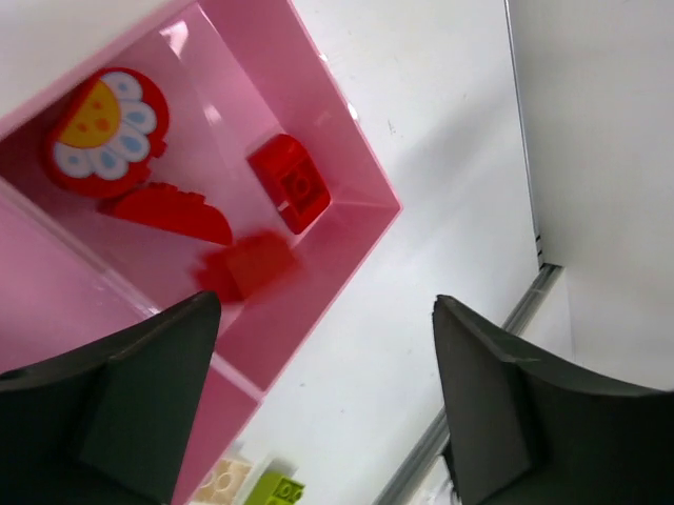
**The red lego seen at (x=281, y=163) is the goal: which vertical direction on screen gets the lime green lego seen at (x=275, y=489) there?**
Up.

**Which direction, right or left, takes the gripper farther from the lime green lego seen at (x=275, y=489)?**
Right.

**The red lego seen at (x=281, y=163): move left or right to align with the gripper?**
Right.

